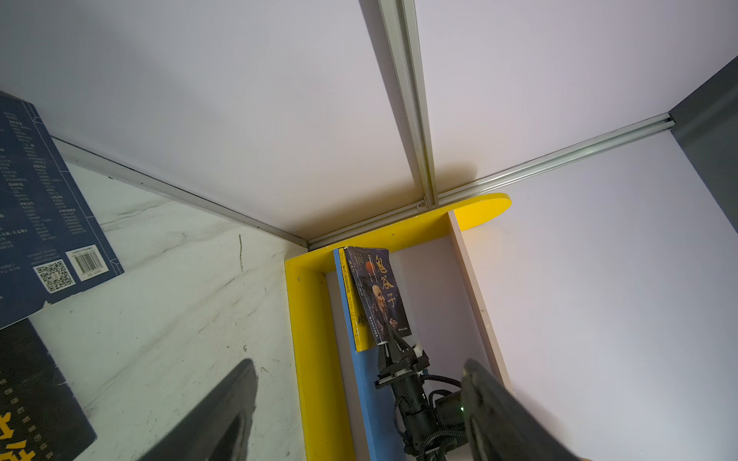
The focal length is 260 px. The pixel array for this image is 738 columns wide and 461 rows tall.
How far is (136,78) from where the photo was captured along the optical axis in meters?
0.263

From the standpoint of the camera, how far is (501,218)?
0.685 meters

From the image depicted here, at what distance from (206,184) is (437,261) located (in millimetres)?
568

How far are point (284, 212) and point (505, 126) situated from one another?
1.617 ft

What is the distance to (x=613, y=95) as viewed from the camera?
0.482 m

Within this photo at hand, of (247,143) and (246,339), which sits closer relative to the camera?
(247,143)

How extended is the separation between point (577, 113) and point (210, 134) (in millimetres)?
655

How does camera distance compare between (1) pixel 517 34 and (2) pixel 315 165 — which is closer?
(1) pixel 517 34

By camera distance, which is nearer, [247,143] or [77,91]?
[77,91]

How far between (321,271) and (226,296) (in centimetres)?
35.1

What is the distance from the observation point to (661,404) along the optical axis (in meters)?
0.519

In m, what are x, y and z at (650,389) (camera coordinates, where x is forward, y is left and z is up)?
(0.529, -0.588, -0.310)

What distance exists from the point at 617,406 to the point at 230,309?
79.2 cm

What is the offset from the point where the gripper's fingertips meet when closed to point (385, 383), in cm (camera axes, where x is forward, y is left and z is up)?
(40.8, -4.5, -23.1)

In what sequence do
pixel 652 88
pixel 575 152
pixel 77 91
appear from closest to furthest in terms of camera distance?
1. pixel 77 91
2. pixel 652 88
3. pixel 575 152

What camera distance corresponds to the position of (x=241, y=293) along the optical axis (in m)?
0.476

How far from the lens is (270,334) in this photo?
1.698 ft

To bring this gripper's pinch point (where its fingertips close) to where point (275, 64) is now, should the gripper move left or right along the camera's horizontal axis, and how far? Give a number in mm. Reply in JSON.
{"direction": "left", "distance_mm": 94}

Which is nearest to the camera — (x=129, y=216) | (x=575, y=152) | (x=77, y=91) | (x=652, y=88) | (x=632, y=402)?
(x=77, y=91)

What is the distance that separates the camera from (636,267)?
0.576 meters

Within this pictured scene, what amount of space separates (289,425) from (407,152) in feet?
1.760

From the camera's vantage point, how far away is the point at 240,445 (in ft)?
0.268

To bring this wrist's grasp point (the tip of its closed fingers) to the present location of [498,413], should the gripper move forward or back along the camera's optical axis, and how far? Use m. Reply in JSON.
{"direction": "back", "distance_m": 0.023}

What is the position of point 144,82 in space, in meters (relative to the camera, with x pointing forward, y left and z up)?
(0.268, 0.225, 0.141)

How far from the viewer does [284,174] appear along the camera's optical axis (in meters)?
0.474

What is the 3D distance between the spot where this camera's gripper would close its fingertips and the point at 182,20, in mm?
302

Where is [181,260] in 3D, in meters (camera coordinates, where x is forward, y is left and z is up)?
(0.383, 0.266, -0.046)
